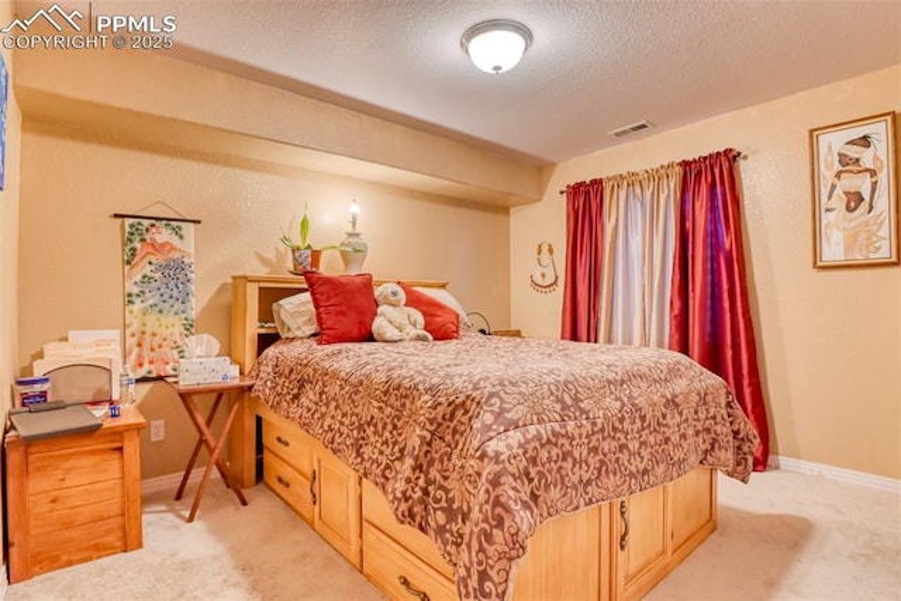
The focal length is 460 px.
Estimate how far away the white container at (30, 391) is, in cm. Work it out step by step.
Edge pixels: (15, 391), (49, 391)
True size ≈ 14.6 cm
Size in pixels = 49 - 15 = 34 px
Depth = focal length × true size / size in pixels = 460 × 14.6 / 34 = 197.5 cm
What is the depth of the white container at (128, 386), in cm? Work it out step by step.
Edge pixels: (127, 372), (127, 405)
True size ≈ 16.3 cm
Size in pixels = 405 - 372 = 33 px
Depth = focal length × true size / size in pixels = 460 × 16.3 / 33 = 227.2 cm
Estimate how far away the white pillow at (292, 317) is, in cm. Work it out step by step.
Edge pixels: (292, 295), (304, 338)
True size ≈ 26.2 cm
Size in pixels = √((304 - 292)² + (338 - 295)²) = 45 px
Depth = focal length × true size / size in pixels = 460 × 26.2 / 45 = 267.8 cm
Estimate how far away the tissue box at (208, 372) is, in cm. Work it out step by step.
Edge pixels: (178, 373), (232, 370)
True size ≈ 27.8 cm
Size in pixels = √((232 - 178)² + (373 - 370)²) = 54 px
Depth = focal length × true size / size in pixels = 460 × 27.8 / 54 = 236.8 cm
